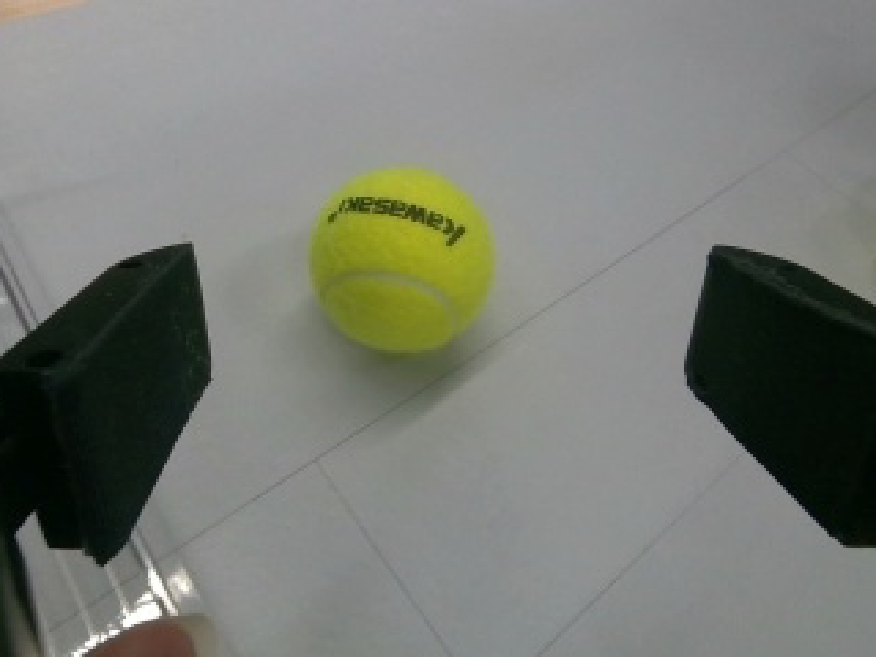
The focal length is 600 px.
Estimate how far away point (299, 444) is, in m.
0.208
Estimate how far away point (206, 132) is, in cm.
28.6
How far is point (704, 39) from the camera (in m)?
0.379
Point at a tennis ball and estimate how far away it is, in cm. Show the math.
Pixel: (401, 245)
Edge pixels: (401, 168), (401, 351)
Apparent size = 351 - 168 = 183 px
Real size ≈ 6.1 cm
Depth = focal length × real size / apparent size = 600 × 6.1 / 183 = 20.0 cm
